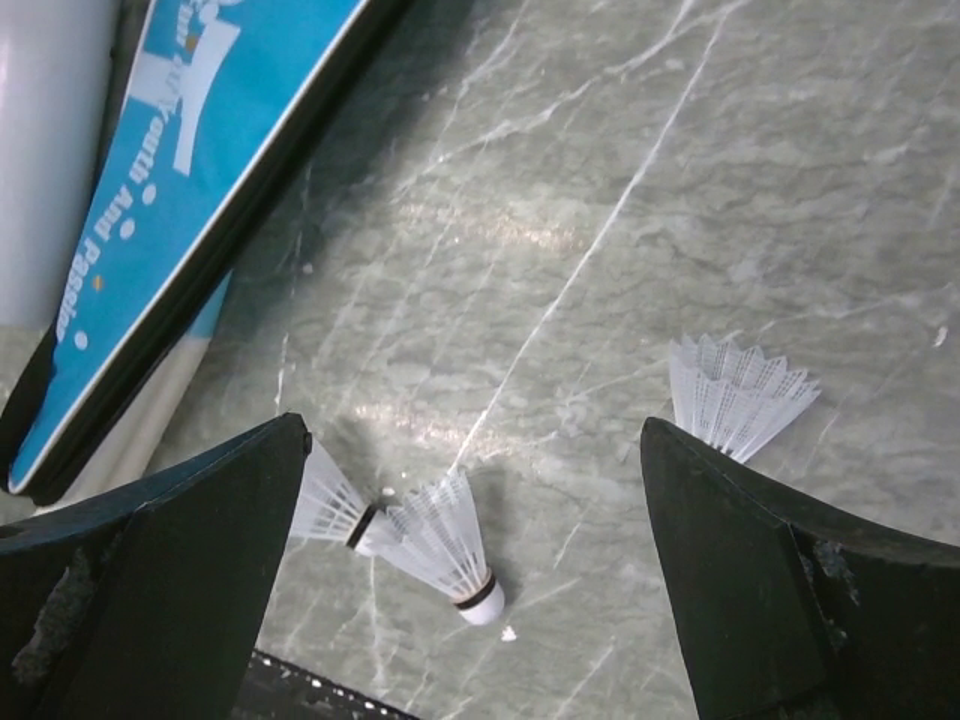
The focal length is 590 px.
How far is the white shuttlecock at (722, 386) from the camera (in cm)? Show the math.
Physical span ~ 6.2 cm
Edge pixels: (670, 355), (787, 425)
Span in the image = sqrt((787 - 670)**2 + (425 - 355)**2) = 136 px
Distance = focal length * physical span / span in the image = 590 * 6.2 / 136 = 26.9 cm
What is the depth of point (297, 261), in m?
0.36
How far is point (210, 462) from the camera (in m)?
0.11
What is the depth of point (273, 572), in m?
0.13
